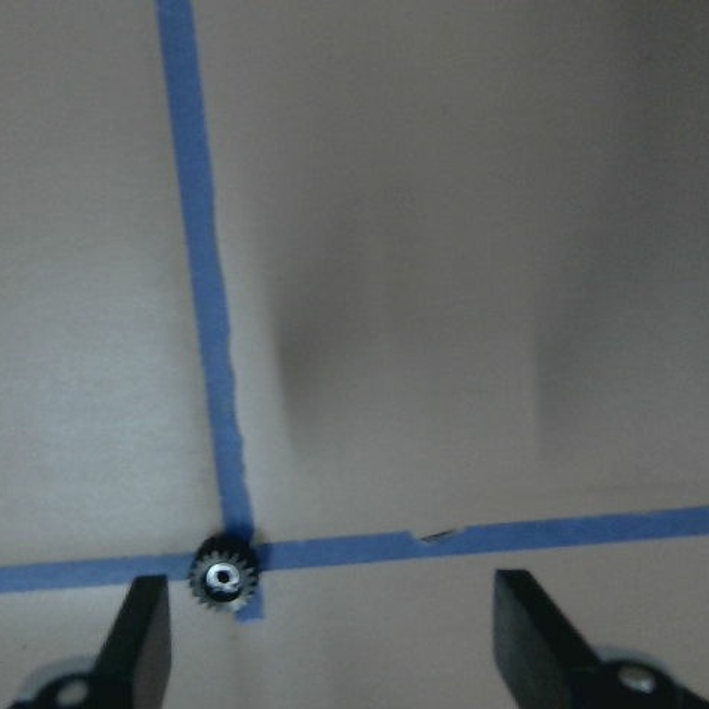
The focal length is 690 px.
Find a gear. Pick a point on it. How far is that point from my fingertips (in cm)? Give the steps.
Where the fingertips would meet: pixel (328, 601), depth: about 16.0 cm
Gear: pixel (223, 572), depth: about 22.1 cm
Ahead = object depth - fingertip depth = 22.1 - 16.0 = 6.1 cm
Right of the fingertips: about -2.9 cm
Down from the fingertips: about 1.2 cm
Total distance = sqrt(ahead^2 + right^2 + down^2) = sqrt(6.1^2 + (-2.9)^2 + 1.2^2) = 6.9 cm
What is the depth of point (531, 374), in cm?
20.6
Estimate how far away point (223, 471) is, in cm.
21.8
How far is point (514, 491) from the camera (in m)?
0.21
